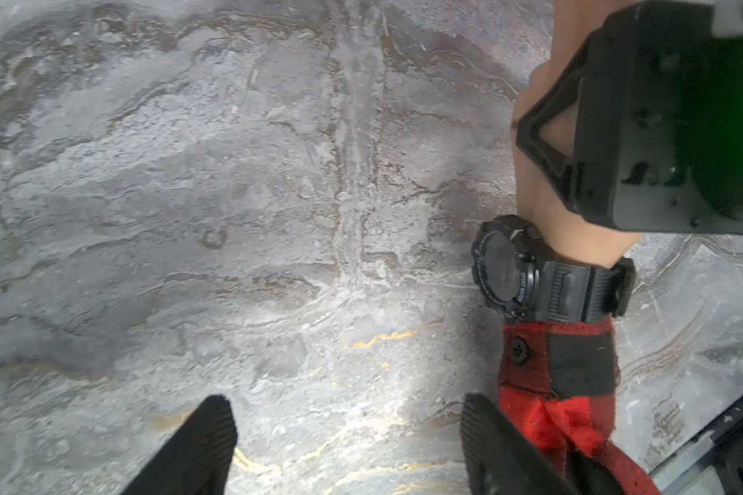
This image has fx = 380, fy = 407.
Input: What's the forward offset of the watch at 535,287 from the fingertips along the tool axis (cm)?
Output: 9
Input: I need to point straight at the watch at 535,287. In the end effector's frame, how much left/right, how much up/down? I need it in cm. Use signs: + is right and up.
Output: [+10, -4]
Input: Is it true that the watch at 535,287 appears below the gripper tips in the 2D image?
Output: no
